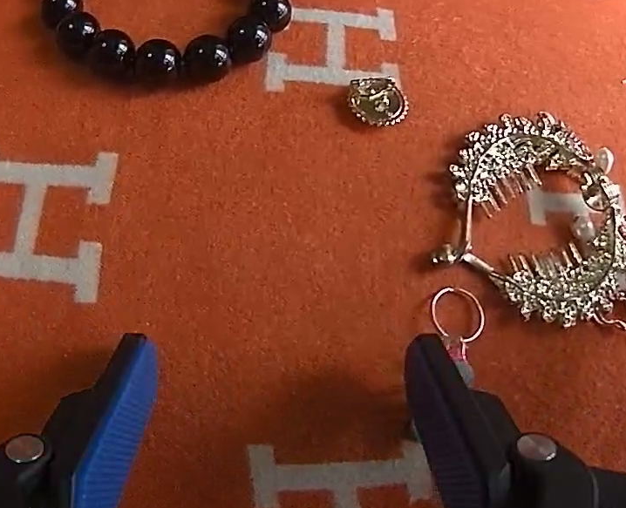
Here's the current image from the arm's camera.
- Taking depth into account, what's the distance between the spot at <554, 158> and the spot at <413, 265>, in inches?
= 2.7
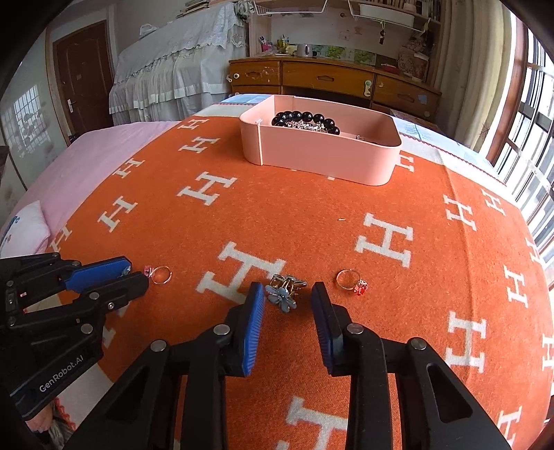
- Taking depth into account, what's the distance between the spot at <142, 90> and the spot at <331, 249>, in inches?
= 75.3
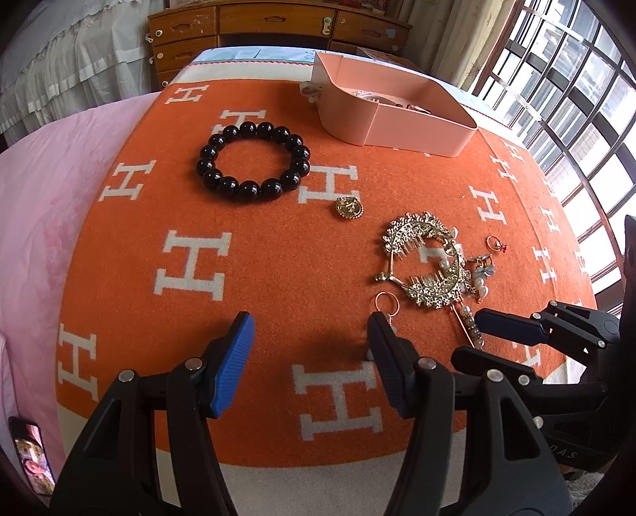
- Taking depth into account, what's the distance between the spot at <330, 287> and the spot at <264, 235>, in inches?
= 2.1
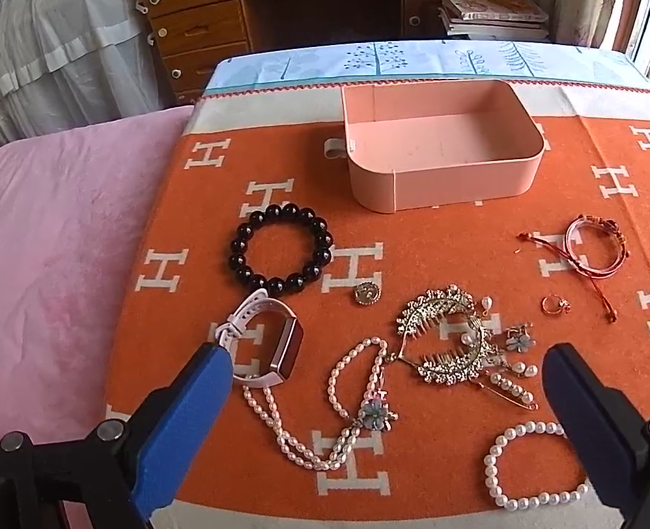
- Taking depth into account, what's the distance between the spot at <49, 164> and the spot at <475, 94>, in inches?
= 32.9
